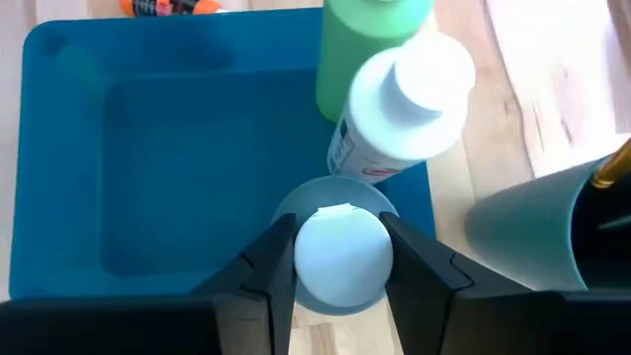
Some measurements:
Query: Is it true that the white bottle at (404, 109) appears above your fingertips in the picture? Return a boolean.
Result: True.
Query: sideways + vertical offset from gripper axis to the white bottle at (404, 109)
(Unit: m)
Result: 0.022 m right / 0.037 m up.
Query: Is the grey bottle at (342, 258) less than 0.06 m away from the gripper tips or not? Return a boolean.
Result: True
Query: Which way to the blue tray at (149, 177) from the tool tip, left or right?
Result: Left.
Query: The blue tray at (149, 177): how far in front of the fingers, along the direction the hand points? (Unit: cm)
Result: 14.9 cm.
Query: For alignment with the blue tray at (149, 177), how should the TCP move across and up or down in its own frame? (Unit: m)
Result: 0.146 m left / 0.039 m down.
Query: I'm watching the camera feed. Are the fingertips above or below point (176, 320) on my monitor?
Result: Above.
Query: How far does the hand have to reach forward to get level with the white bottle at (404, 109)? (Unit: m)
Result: 0.020 m.
